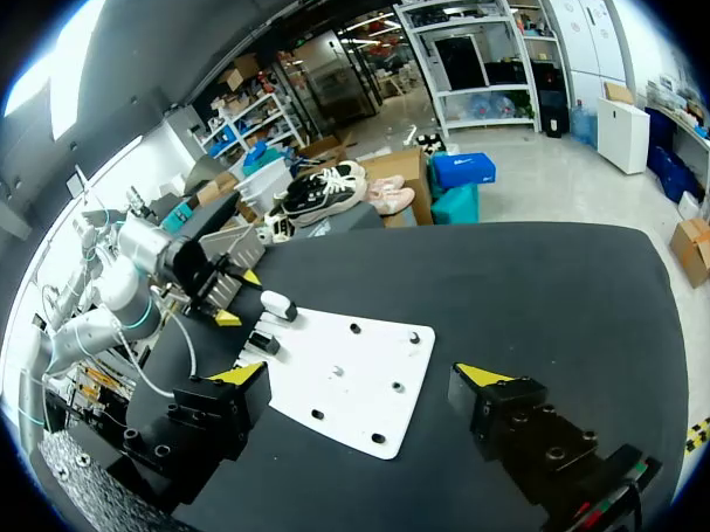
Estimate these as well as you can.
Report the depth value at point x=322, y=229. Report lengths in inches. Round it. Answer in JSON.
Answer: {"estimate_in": 32}
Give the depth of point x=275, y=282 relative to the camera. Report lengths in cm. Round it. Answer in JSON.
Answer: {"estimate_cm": 49}
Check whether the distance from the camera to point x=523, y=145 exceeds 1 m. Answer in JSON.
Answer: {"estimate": true}
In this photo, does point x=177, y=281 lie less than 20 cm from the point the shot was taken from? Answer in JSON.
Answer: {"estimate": false}
